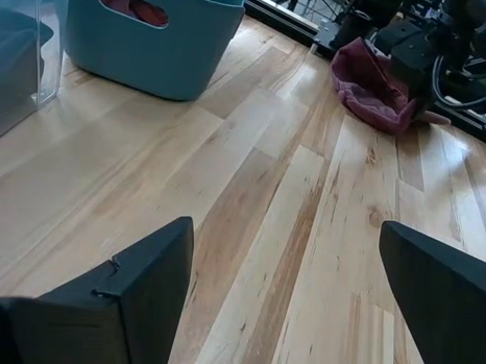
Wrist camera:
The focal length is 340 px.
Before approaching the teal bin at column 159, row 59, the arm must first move 12.0 cm to the left and 5.3 cm up.
